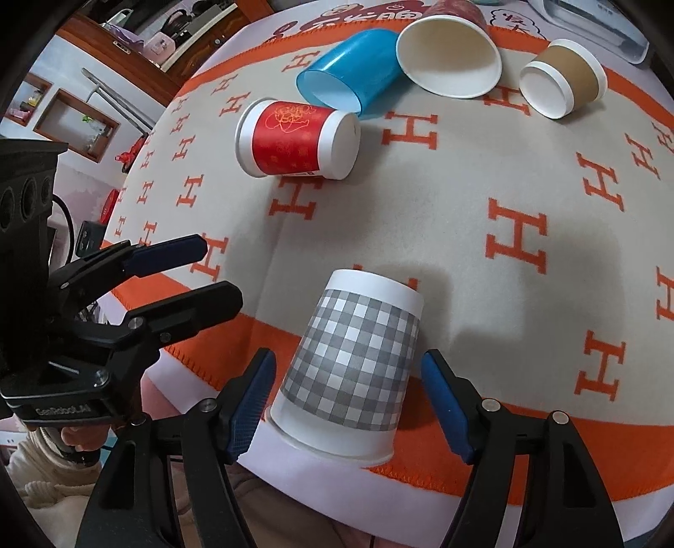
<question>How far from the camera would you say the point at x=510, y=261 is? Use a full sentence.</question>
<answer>The camera is separated from the point at x=510, y=261 by 143 mm.</answer>
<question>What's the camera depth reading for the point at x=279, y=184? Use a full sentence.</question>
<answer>The distance between the camera and the point at x=279, y=184 comes out to 212 mm.</answer>
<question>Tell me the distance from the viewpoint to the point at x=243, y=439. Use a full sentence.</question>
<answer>Measured from the camera, the point at x=243, y=439 is 72 mm away.</answer>
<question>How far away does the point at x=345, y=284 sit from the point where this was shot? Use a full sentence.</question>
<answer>From the lens, the point at x=345, y=284 is about 121 mm away.</answer>
